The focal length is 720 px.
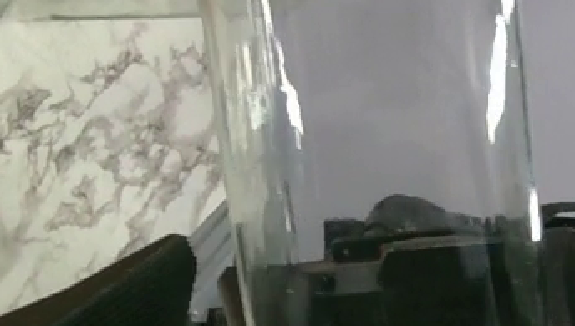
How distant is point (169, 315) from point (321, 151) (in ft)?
0.147

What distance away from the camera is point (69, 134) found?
0.594 meters

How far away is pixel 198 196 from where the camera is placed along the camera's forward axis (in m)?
0.825

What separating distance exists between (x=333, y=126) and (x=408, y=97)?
0.041 feet

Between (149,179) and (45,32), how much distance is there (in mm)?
197

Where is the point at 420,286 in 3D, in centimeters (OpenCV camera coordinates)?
(2.2, 2.0, 11.8)

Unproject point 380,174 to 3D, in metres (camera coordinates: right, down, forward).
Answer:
(0.015, 0.002, 0.115)

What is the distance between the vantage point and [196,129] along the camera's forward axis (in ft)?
2.679

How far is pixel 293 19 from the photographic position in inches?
4.38

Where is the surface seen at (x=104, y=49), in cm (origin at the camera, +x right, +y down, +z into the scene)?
(-15.0, -9.6, 63.9)

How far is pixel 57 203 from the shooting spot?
58.3 centimetres

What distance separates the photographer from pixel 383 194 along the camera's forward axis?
0.379 feet

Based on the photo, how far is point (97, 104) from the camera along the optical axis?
0.634 metres

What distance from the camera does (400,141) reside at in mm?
113

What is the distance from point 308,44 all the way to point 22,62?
0.470 meters

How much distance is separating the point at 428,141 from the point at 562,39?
0.725 m

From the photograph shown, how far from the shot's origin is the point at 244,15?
0.366 feet

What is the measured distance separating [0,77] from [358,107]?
455mm
